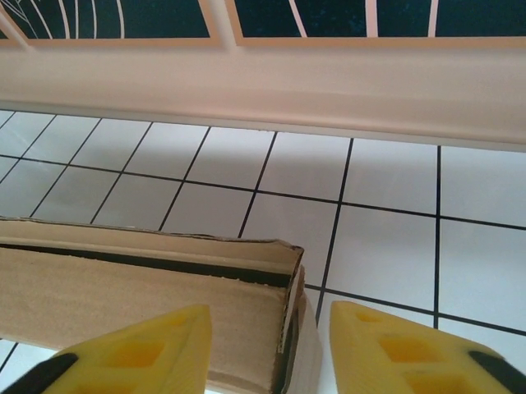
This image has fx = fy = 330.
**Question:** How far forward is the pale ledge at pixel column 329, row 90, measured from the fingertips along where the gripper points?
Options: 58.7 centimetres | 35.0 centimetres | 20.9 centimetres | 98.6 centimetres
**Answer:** 35.0 centimetres

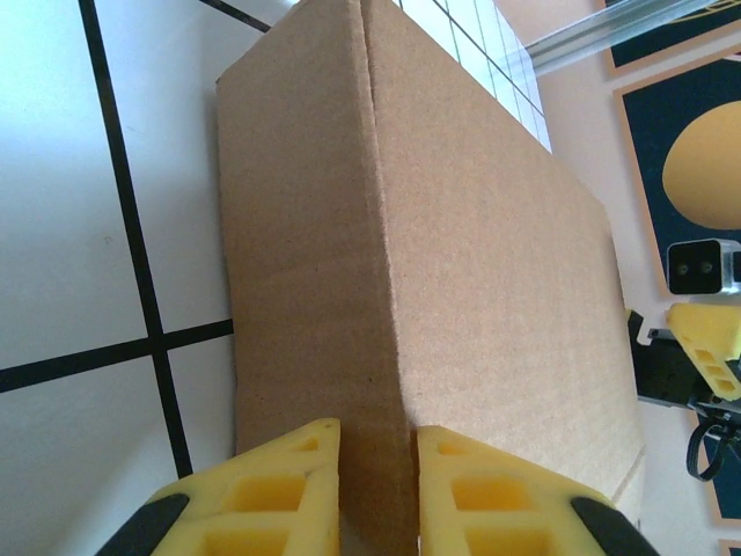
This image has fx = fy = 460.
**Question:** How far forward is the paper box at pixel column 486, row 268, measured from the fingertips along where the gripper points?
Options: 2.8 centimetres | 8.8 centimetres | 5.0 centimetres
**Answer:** 5.0 centimetres

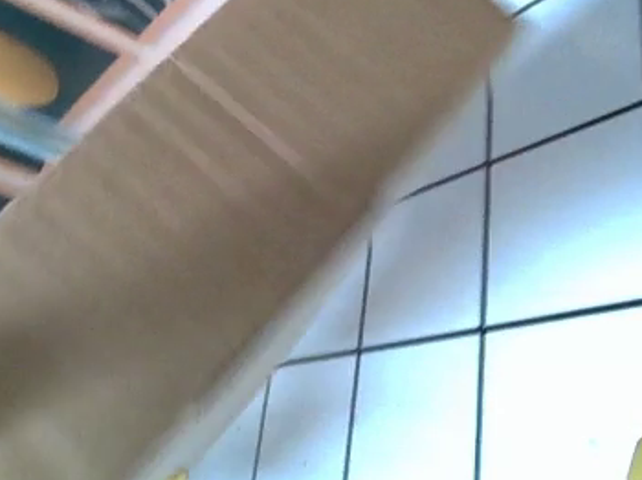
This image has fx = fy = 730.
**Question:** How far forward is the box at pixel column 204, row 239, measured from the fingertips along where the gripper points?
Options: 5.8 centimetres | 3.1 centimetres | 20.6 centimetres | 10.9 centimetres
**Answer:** 5.8 centimetres

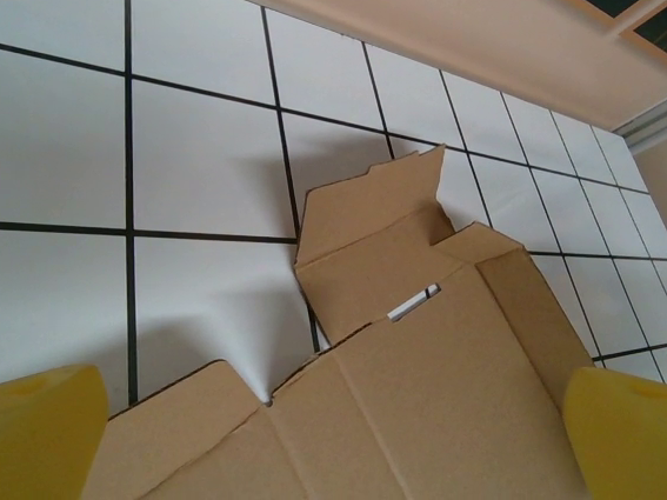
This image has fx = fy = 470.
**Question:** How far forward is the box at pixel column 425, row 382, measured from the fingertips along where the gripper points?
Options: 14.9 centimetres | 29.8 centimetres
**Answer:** 14.9 centimetres

